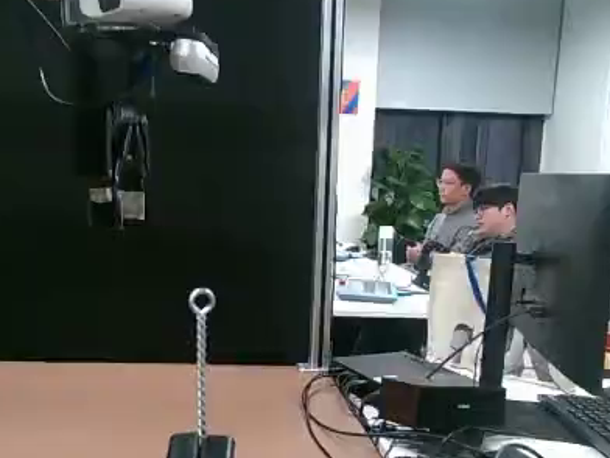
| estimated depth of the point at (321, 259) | 4 feet |
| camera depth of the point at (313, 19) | 4 feet |
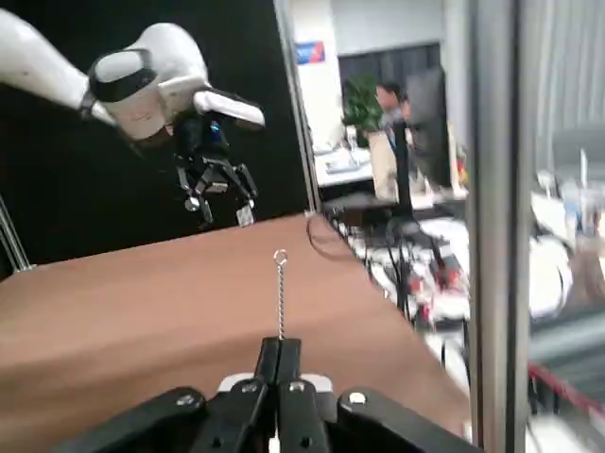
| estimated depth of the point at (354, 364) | 2 feet |
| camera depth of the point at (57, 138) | 4 feet |
